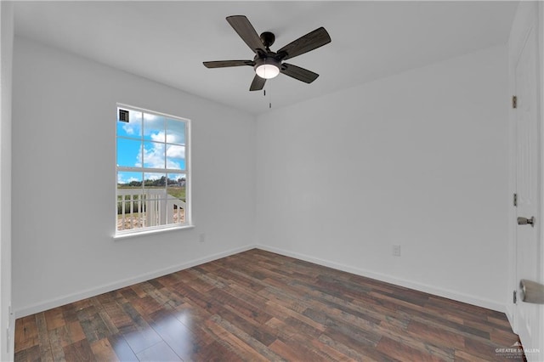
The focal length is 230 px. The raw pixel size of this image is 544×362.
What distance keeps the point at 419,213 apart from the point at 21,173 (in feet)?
13.7

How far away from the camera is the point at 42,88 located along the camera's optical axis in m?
2.33

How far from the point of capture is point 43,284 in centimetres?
229

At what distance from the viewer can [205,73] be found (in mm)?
2900

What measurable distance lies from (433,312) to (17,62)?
4.64m

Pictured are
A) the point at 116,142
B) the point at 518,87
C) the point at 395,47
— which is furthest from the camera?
the point at 116,142

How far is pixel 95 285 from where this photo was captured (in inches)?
103

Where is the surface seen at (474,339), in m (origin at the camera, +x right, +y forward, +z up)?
(1.64, 1.88, -1.28)

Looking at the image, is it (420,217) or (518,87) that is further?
(420,217)

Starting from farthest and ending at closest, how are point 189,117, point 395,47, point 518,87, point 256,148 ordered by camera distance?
point 256,148
point 189,117
point 395,47
point 518,87

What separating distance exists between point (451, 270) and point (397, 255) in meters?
0.54

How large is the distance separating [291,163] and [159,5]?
2.75 m

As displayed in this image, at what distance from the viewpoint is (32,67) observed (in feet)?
7.43

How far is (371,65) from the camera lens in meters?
2.69

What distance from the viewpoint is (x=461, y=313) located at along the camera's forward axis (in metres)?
2.25

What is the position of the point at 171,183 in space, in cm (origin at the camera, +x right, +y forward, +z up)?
(-150, 346, -4)

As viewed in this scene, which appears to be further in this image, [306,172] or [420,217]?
[306,172]

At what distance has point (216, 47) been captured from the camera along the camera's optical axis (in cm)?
235

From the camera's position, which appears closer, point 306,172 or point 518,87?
point 518,87

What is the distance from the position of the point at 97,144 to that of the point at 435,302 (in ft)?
13.5

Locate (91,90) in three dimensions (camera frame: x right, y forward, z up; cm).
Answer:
(-204, 262, 102)

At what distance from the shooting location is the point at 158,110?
321 centimetres

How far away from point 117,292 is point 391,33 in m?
3.95
